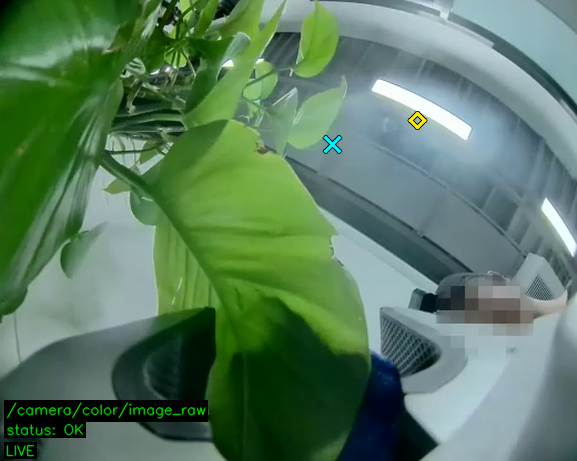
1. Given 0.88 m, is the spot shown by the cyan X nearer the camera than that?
no
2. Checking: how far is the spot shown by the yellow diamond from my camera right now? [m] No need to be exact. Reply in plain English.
1.3 m, roughly.
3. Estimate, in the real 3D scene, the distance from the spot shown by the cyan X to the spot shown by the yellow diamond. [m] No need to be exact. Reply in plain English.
They're about 1.0 m apart.
